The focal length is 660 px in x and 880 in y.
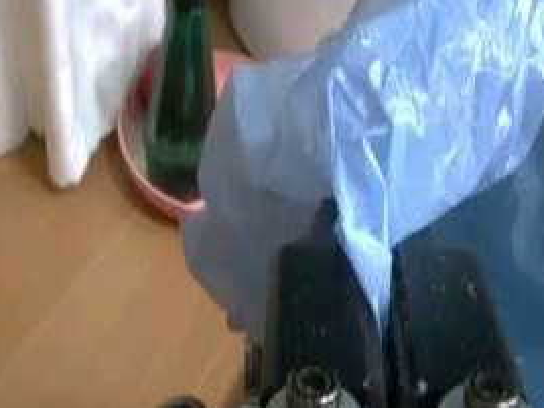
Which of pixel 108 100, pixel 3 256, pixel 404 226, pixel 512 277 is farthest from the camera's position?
pixel 108 100

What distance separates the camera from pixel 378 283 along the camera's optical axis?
0.103m

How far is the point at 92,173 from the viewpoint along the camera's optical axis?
684 mm

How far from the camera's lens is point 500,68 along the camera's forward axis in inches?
5.22

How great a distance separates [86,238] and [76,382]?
0.406ft

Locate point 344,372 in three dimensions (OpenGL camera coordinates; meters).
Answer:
(0.010, -0.018, -0.093)

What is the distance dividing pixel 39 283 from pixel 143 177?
0.123 m

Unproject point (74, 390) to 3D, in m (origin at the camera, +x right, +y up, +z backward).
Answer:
(-0.164, -0.116, -0.548)

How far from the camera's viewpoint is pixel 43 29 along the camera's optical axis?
0.583 metres

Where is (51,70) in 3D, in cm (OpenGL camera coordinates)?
(-19.7, 9.0, -59.9)

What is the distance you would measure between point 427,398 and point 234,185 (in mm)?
51

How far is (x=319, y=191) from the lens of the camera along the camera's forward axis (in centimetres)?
10.9

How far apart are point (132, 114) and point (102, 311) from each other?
7.12 inches

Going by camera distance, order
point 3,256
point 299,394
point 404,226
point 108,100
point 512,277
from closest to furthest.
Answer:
point 299,394, point 404,226, point 512,277, point 3,256, point 108,100

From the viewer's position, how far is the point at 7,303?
0.586 meters

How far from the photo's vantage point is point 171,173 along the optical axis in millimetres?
654

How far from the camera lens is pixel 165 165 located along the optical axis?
65.1cm

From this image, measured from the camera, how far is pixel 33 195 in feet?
2.155

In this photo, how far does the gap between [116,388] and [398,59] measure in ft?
1.594

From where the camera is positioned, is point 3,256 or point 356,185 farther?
point 3,256

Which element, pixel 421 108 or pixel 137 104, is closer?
pixel 421 108

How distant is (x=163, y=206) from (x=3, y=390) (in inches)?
7.54

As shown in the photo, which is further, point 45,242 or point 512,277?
point 45,242
